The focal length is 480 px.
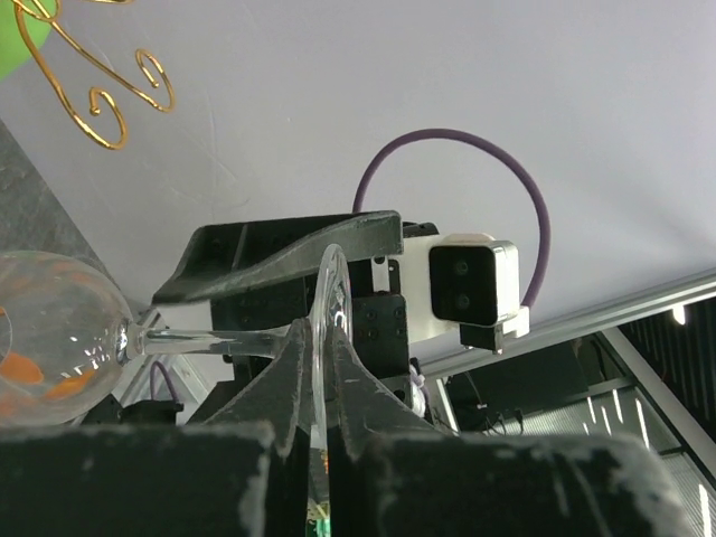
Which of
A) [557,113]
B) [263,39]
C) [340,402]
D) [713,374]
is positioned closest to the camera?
[340,402]

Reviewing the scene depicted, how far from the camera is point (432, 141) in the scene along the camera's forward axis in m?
0.708

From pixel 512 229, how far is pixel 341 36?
0.385 m

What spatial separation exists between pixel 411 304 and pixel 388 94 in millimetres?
475

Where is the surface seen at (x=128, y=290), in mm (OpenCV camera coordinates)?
(-392, 37, 800)

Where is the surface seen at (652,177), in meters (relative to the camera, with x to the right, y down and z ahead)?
(0.431, -0.134, 0.731)

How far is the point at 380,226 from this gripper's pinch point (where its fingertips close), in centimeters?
9.7

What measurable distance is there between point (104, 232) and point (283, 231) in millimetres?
640

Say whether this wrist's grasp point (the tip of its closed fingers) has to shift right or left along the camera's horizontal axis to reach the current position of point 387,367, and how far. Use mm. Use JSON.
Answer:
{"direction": "right", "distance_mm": 26}

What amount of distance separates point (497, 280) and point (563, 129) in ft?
1.765

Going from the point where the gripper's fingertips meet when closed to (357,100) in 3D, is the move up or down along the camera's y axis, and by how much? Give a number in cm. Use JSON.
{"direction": "up", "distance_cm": 25.5}

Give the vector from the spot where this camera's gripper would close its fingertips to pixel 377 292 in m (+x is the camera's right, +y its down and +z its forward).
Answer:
(0.021, -0.006, 0.113)

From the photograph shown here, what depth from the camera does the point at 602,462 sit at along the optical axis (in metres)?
0.033

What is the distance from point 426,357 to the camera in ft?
2.915

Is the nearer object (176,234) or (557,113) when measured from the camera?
(557,113)

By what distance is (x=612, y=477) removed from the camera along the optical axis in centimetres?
3.2

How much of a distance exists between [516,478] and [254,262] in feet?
0.623

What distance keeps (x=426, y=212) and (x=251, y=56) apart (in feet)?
1.117

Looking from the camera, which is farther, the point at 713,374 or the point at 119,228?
the point at 713,374

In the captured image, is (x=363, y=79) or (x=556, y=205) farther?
(x=556, y=205)

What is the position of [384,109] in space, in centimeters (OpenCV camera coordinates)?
(3.6, -22.5, 68.6)

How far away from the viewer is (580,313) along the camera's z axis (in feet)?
2.749

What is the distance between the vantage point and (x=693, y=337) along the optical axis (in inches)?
146.30

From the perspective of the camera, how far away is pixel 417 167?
72.5 centimetres

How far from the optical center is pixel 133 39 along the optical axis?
25.20 inches

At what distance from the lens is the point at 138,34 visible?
637 mm

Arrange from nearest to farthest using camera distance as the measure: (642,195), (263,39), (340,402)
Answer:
(340,402) < (263,39) < (642,195)
